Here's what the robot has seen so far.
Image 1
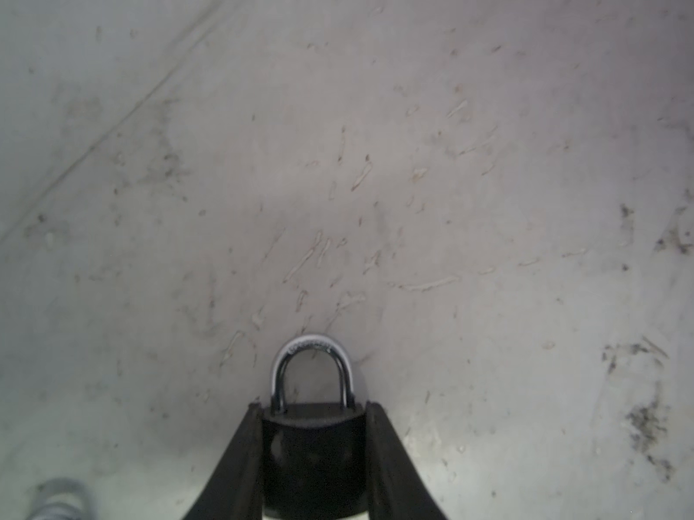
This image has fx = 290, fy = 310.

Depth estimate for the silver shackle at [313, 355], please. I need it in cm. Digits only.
9.8
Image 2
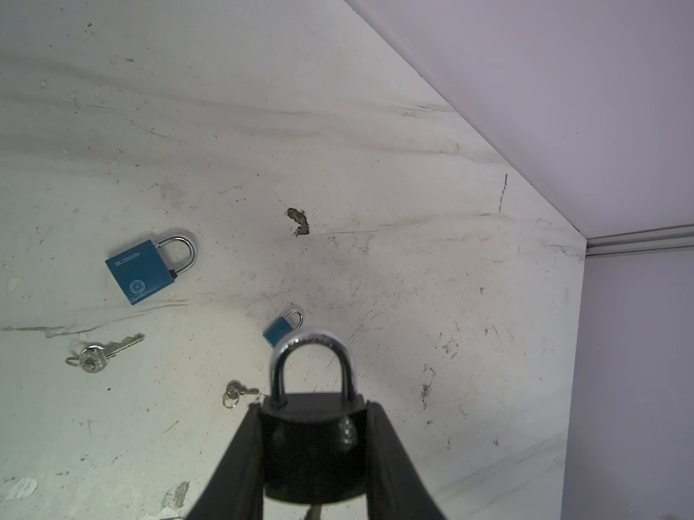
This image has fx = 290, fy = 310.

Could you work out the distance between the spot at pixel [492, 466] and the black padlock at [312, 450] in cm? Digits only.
46.3
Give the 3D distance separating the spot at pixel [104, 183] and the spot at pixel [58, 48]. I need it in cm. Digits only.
10.4
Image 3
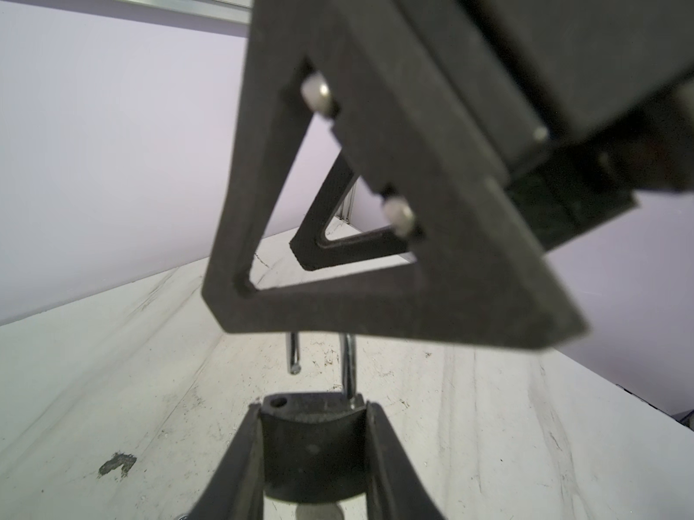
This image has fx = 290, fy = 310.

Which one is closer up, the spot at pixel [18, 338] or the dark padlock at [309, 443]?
dark padlock at [309, 443]
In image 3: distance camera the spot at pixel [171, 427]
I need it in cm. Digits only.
31.0
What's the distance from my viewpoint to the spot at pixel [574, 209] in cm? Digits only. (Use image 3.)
6.3
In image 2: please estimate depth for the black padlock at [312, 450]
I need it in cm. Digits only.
8.4
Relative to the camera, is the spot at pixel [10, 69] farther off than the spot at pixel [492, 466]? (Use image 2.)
no
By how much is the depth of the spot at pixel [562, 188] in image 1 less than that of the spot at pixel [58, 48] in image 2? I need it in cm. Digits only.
9.8
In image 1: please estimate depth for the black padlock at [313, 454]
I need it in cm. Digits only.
7.9
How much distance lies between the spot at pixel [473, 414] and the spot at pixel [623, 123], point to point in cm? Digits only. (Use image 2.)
42.9
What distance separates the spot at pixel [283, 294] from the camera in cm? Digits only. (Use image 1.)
9.6
